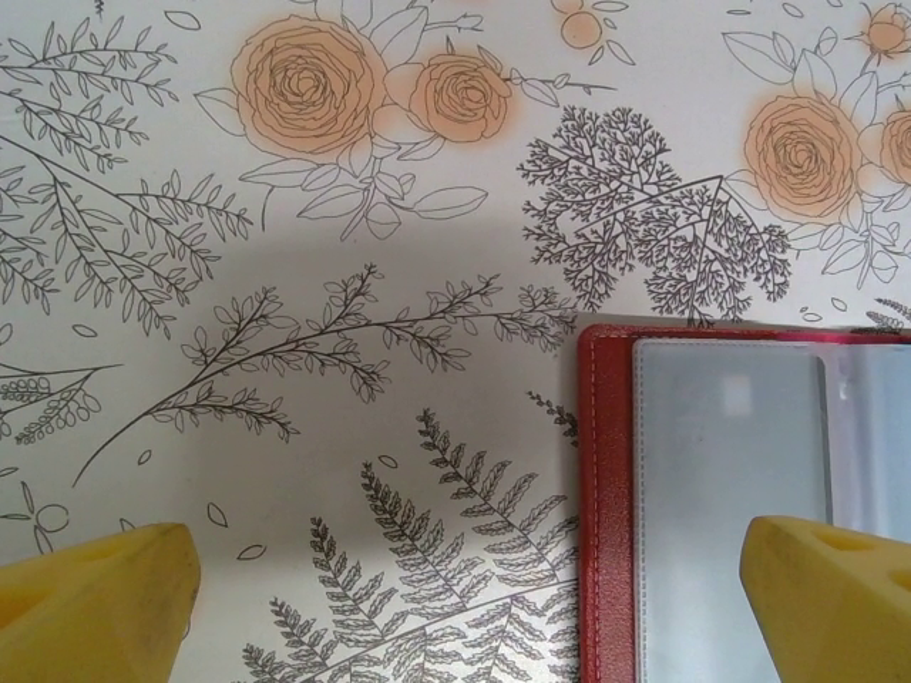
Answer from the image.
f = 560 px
Question: Is the gripper more to the left than the red card holder at (605, 345) is? Return a boolean.
Answer: true

Question: Quick check: fingertips to the red card holder at (605, 345), along the approach axis, how far? A rough figure will do.
Answer: approx. 0.06 m

